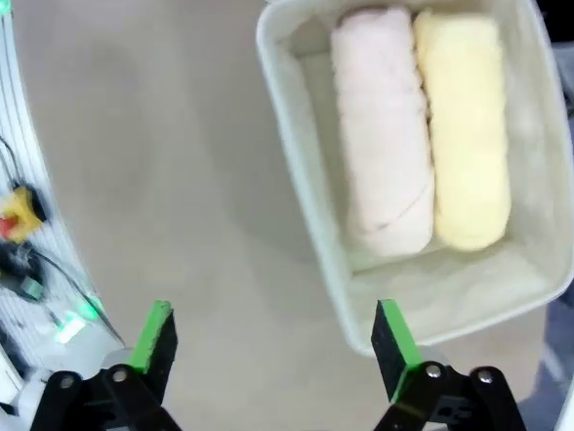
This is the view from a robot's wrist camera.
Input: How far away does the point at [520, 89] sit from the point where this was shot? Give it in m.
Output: about 0.26m
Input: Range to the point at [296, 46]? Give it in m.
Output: about 0.29m
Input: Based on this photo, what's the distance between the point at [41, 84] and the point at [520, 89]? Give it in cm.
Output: about 54cm
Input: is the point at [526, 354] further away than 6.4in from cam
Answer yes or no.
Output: yes
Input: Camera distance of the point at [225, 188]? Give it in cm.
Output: about 37cm
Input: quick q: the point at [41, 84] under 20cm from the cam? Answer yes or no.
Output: no
